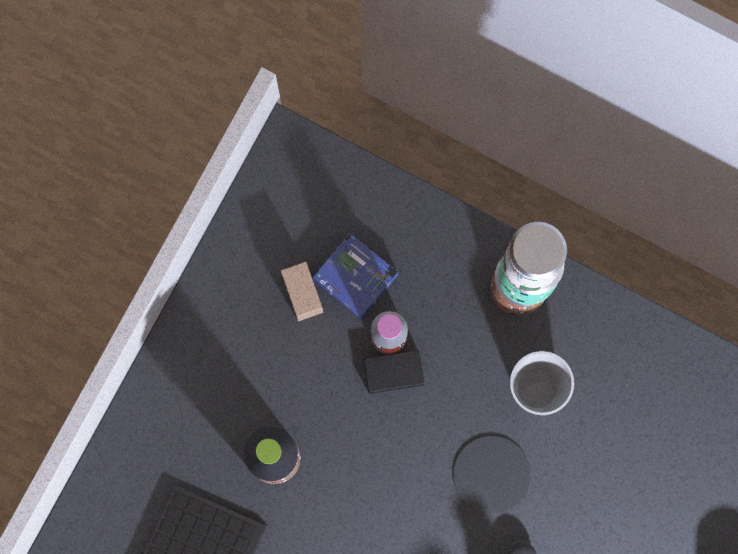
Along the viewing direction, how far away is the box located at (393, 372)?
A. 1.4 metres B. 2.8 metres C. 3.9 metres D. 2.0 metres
B. 2.8 metres

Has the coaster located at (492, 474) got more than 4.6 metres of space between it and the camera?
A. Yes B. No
B. No

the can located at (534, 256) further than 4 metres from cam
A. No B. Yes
A. No

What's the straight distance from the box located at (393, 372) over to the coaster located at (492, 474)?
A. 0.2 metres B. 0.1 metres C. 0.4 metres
A. 0.2 metres

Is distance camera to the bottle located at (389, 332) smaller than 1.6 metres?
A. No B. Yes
A. No

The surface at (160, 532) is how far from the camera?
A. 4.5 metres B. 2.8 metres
B. 2.8 metres

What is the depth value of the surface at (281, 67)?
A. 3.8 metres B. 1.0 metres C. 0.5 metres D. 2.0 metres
A. 3.8 metres

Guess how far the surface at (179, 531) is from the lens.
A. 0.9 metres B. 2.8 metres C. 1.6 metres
B. 2.8 metres

